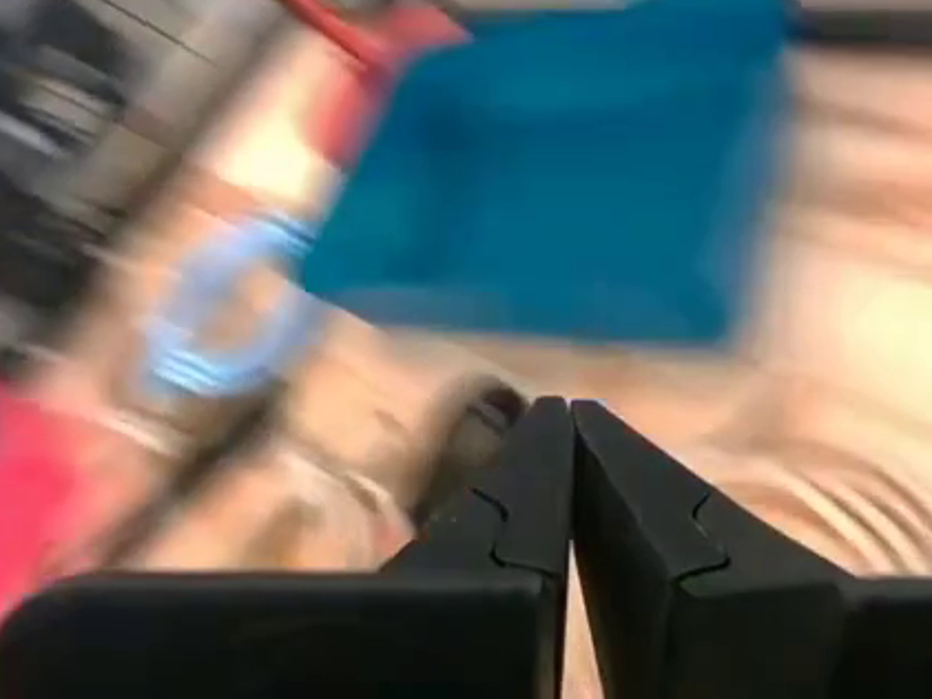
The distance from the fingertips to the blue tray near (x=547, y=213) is 13 in.
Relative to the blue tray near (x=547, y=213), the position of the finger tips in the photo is lower.
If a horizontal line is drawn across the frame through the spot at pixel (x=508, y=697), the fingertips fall above it.
